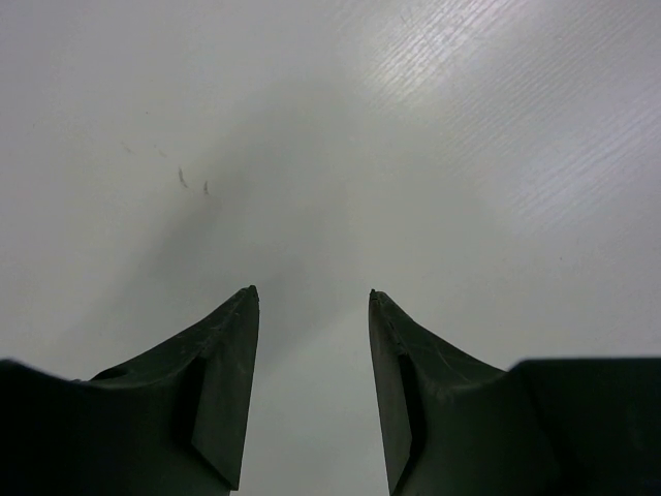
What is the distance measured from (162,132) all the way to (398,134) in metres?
0.148

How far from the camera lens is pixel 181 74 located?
0.797 ft

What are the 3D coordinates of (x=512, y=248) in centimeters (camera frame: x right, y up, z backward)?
(12.1, 0.0, -27.3)

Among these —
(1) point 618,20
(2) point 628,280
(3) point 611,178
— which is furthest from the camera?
(2) point 628,280

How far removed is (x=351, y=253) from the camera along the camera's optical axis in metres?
0.278

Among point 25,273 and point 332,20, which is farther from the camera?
point 25,273

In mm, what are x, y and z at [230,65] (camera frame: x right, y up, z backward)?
(-62, 109, -240)

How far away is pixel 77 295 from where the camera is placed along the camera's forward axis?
295 millimetres

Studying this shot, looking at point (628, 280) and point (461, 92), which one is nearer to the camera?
point (461, 92)

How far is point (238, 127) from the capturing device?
252 millimetres

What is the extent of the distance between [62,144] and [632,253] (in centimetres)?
38.5

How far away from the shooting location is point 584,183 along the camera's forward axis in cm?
25.7

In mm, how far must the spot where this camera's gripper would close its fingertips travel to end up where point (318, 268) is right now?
133

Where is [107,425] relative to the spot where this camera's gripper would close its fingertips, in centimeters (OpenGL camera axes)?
(-2.2, -0.4, 9.8)

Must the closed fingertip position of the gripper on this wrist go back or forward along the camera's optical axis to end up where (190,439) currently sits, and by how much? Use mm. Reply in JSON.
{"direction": "back", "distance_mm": 74}

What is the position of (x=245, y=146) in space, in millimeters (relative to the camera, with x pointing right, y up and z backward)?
(-57, 65, -256)

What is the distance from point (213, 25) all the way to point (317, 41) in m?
0.061

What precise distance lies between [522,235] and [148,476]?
262mm

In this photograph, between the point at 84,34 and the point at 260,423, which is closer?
the point at 84,34

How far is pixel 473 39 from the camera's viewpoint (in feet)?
0.760

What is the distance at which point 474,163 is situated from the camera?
0.255m

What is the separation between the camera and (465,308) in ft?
0.947

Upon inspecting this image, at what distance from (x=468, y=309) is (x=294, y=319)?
0.125 meters

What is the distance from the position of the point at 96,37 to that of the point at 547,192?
29.4 centimetres

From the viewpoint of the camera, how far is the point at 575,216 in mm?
265

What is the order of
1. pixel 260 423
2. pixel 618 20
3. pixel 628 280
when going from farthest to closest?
pixel 260 423, pixel 628 280, pixel 618 20

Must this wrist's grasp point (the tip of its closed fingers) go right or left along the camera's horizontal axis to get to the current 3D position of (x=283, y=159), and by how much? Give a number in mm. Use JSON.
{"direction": "left", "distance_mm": 26}
